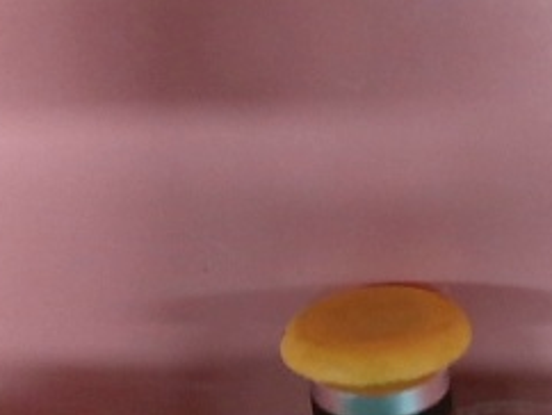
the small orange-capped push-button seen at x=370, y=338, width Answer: ~0.039 metres
